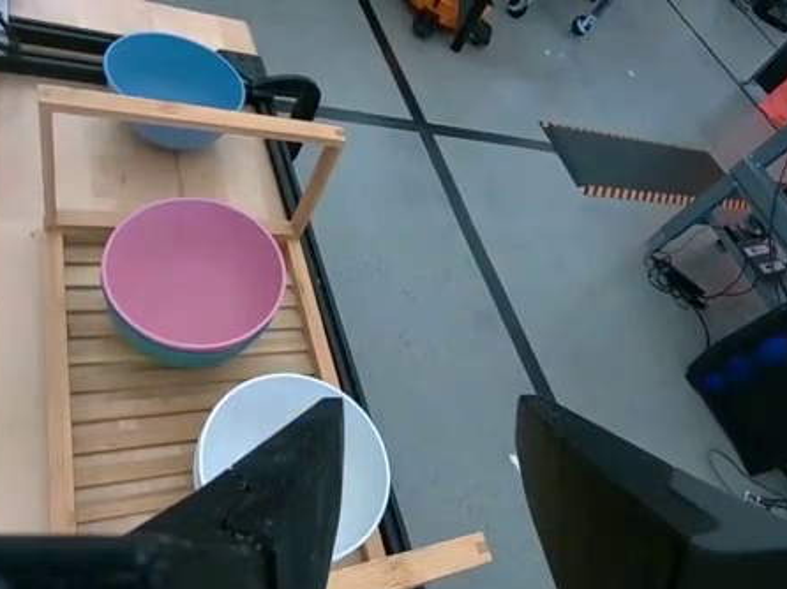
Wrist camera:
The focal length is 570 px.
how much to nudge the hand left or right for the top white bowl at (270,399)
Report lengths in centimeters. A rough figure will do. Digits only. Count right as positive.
-9

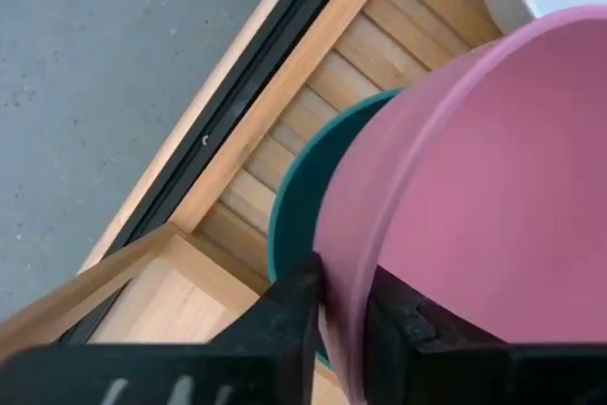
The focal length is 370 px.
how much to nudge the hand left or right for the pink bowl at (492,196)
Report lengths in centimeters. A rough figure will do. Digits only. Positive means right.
+7

